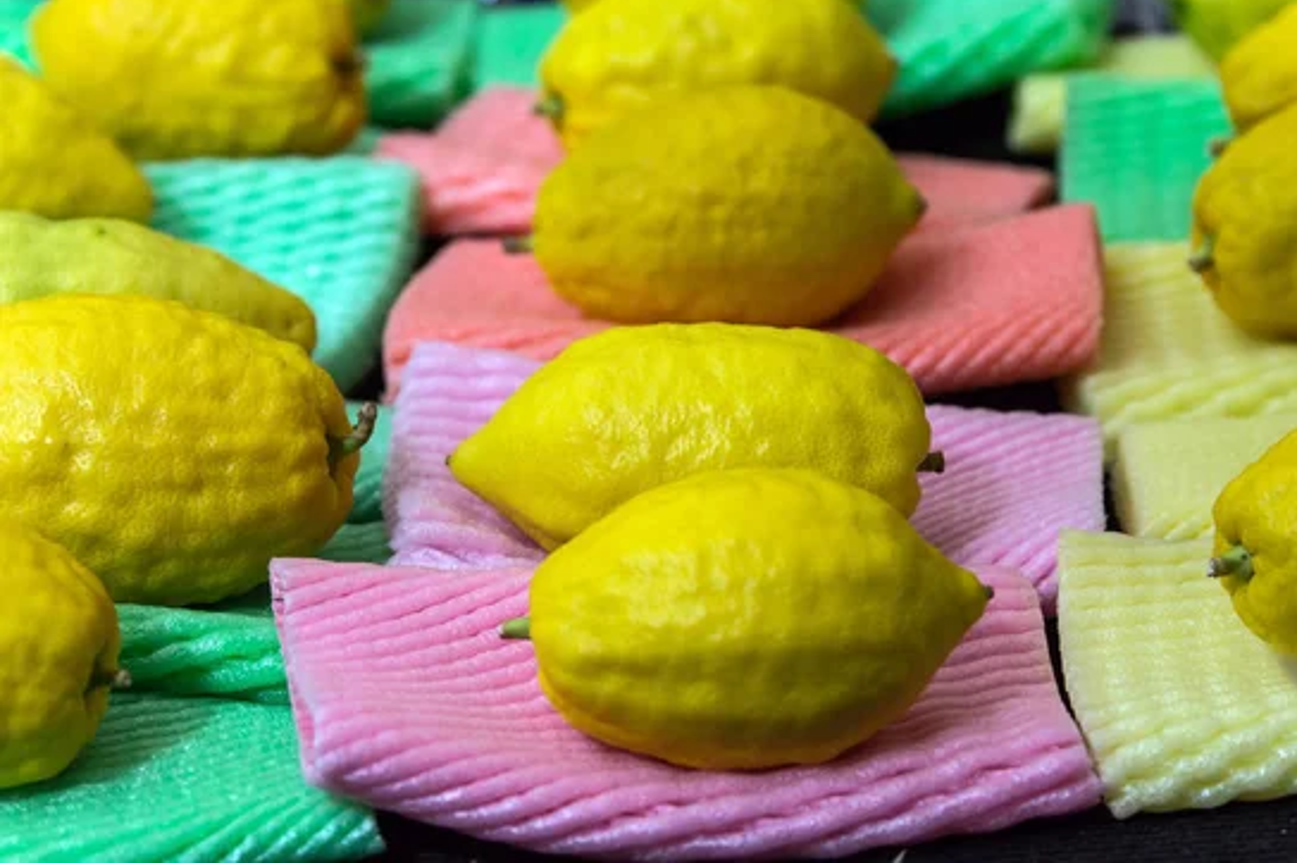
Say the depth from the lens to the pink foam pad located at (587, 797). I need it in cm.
59.5 centimeters
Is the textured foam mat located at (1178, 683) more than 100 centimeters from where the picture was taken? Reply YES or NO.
NO
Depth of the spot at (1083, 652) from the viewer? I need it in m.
0.648 meters
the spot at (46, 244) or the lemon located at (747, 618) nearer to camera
the lemon located at (747, 618)
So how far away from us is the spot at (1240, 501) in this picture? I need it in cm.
62.5 centimeters
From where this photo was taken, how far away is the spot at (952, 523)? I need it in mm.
712 millimeters
